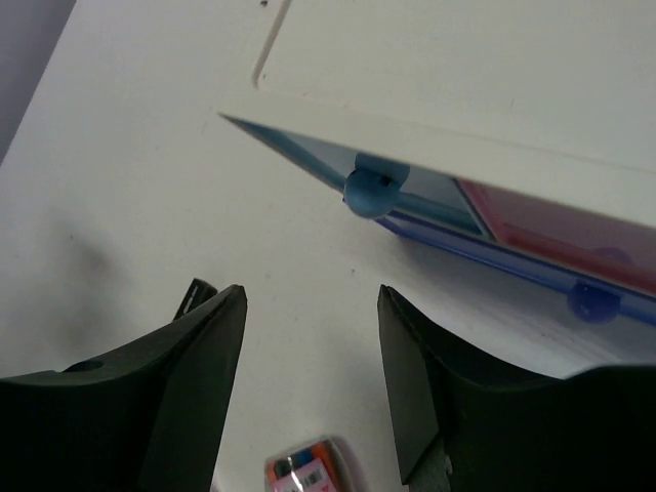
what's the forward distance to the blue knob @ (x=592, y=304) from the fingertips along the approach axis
0.7cm
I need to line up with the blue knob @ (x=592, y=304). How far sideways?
Right by 11.7cm
